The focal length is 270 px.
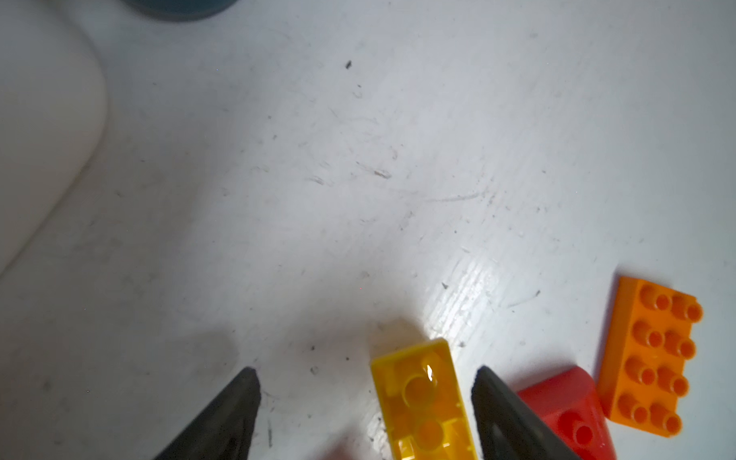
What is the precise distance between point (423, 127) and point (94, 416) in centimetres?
18.9

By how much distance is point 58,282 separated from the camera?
115 millimetres

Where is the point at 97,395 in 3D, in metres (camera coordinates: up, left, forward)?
(-0.066, 0.116, 0.115)

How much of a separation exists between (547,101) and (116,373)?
23.4cm

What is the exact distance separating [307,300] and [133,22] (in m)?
0.14

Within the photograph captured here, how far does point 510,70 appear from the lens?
0.452 ft

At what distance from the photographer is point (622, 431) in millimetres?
137

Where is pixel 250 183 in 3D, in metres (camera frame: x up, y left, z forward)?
(0.020, 0.054, 0.124)

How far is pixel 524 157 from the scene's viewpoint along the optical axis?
137 millimetres

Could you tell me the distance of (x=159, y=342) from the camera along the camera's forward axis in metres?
0.12

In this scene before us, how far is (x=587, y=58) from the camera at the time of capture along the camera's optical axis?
142 millimetres

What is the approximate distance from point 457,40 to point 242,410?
173 millimetres

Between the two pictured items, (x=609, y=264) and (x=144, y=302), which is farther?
(x=609, y=264)

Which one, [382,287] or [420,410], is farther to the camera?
[382,287]

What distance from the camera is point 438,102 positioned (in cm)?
13.3

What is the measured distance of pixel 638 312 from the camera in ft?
0.43
